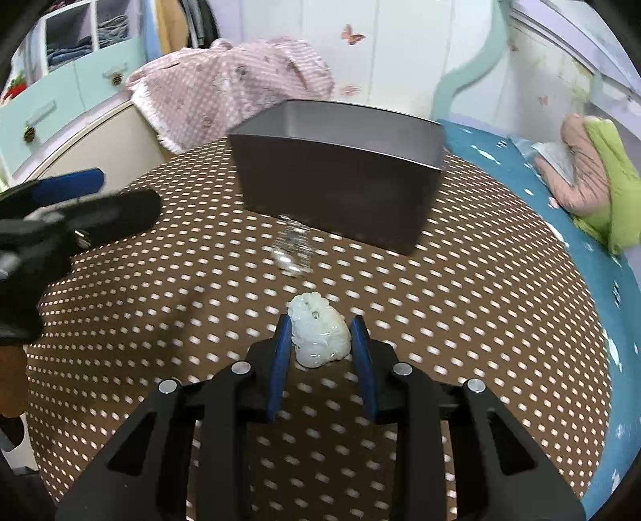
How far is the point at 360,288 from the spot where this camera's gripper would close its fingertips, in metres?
0.035

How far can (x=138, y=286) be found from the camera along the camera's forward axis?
0.476 feet

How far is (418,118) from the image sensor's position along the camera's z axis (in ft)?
0.544

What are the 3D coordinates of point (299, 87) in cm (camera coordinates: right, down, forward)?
(-8.6, -74.4, 86.5)

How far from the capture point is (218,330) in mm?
128

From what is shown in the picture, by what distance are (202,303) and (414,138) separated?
20.4 centimetres

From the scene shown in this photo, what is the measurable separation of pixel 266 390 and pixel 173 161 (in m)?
0.318

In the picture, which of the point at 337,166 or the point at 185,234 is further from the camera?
the point at 185,234

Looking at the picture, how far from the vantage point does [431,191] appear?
120 mm

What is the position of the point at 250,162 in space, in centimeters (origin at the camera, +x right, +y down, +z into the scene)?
(-4.7, -6.7, 15.4)

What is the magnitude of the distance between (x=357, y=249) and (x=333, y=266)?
0.072ft

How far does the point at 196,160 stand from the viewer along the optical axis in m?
0.261

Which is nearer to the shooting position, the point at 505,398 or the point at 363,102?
the point at 505,398

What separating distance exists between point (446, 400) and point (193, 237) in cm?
19.1

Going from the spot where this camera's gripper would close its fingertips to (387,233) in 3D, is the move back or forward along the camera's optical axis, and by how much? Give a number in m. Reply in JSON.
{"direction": "forward", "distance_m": 0.025}

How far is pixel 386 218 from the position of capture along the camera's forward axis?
0.146 metres

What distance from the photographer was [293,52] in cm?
79.7

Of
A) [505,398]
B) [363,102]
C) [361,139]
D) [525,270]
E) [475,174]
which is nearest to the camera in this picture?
[505,398]

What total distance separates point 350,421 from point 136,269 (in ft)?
0.595

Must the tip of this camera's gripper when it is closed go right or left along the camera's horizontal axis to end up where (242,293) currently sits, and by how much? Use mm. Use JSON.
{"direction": "left", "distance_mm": 48}

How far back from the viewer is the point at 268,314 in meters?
0.136

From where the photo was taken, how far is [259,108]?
0.737 metres

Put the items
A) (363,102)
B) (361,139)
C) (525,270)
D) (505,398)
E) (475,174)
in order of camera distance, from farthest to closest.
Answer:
1. (363,102)
2. (475,174)
3. (361,139)
4. (525,270)
5. (505,398)

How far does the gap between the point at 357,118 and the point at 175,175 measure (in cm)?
21.0

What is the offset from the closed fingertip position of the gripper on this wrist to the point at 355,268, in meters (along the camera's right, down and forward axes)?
(0.021, -0.032, 0.027)

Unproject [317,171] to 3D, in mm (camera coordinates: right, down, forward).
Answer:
(-2, -53, 140)

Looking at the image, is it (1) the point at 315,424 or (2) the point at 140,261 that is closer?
(1) the point at 315,424
